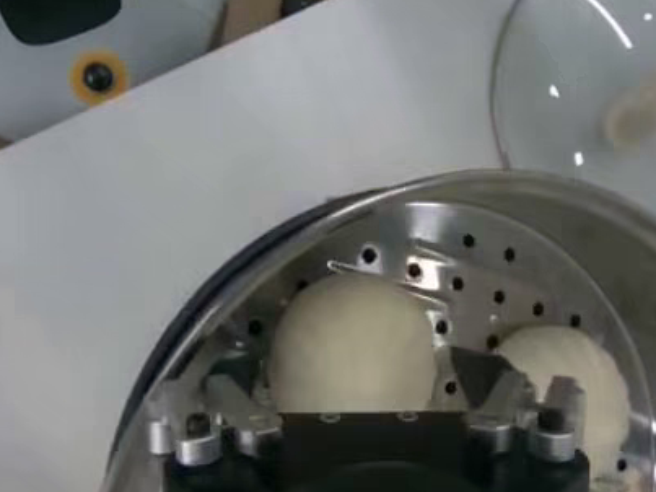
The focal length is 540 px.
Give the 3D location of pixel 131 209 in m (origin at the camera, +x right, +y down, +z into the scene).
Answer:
(-0.136, -0.025, 0.371)

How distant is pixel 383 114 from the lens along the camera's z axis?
0.423 meters

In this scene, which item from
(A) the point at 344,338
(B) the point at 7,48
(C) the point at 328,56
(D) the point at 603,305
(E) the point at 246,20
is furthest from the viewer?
(E) the point at 246,20

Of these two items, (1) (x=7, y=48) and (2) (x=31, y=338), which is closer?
(2) (x=31, y=338)

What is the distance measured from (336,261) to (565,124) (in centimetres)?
31.5

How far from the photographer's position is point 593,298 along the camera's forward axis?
0.293 metres

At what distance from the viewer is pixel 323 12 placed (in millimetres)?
411

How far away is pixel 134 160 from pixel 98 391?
6.30 inches

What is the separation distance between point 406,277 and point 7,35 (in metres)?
0.831

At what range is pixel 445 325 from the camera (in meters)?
0.272

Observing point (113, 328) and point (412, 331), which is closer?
point (412, 331)

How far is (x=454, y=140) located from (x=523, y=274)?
18.7 centimetres

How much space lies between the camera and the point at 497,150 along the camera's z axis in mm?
450

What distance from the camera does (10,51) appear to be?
815 millimetres

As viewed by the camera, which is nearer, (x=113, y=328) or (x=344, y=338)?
(x=344, y=338)

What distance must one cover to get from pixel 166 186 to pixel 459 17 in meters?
0.277

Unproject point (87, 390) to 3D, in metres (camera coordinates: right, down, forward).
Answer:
(-0.163, 0.097, 0.363)

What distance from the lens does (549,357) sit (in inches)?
9.90

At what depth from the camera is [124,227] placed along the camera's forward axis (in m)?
0.370

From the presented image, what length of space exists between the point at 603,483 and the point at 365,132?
0.918 ft

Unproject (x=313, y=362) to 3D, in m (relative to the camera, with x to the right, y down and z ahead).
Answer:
(-0.006, 0.045, 0.210)

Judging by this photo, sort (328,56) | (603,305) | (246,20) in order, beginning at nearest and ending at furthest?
1. (603,305)
2. (328,56)
3. (246,20)

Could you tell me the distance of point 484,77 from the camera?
449mm
